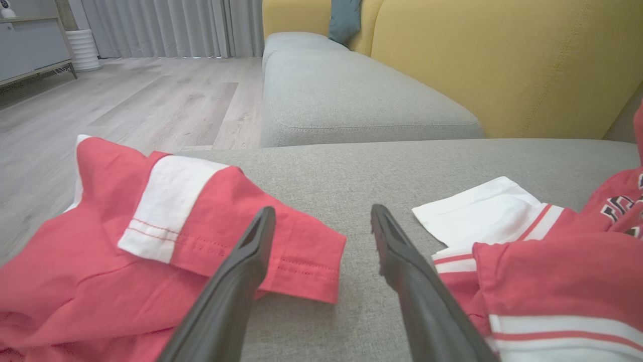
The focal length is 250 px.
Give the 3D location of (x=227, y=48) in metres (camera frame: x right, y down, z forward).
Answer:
(-1.213, -1.844, 3.101)

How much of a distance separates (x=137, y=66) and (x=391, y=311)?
344.8 centimetres

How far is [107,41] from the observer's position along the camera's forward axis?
9.297ft

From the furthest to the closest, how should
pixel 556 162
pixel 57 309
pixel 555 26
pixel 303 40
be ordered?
pixel 303 40, pixel 555 26, pixel 556 162, pixel 57 309

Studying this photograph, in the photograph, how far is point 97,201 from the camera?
17.2cm

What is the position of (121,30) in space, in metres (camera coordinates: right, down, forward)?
(-2.401, -1.942, 2.802)

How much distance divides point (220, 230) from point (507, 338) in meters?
0.167

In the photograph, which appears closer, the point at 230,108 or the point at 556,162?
the point at 556,162

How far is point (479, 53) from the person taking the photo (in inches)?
26.18

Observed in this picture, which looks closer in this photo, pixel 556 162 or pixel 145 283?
pixel 145 283

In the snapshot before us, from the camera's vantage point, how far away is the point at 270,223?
9.6 centimetres

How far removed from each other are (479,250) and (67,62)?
3167 millimetres

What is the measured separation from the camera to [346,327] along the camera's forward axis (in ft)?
0.506

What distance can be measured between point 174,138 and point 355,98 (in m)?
1.003

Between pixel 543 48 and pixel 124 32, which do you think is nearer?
pixel 543 48

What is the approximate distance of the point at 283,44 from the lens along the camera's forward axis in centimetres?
152.0

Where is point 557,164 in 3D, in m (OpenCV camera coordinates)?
(0.335, -0.039, 0.336)

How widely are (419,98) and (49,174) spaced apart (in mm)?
1380

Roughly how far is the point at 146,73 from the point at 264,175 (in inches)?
110.09

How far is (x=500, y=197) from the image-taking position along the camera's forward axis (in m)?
0.252

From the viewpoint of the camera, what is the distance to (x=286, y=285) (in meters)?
0.140

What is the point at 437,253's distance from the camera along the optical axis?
18.5cm

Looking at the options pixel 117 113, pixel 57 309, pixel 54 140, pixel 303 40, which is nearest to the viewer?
pixel 57 309
